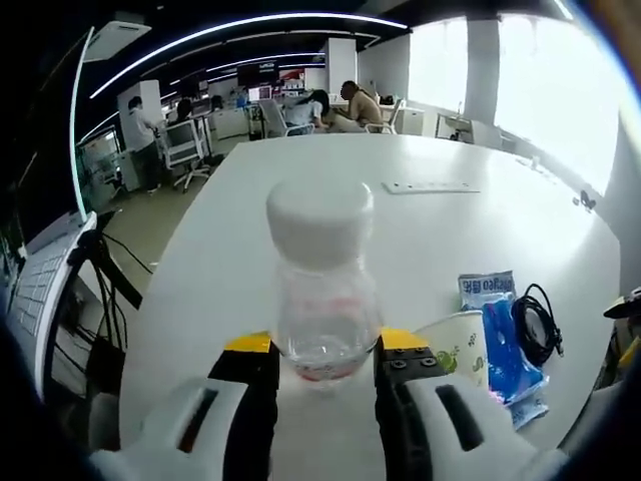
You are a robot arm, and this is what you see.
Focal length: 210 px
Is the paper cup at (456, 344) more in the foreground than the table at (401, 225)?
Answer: yes
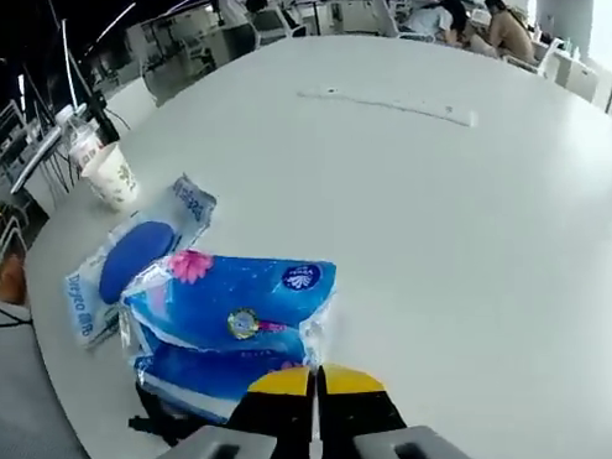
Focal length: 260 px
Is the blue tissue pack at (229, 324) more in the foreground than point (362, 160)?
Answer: yes
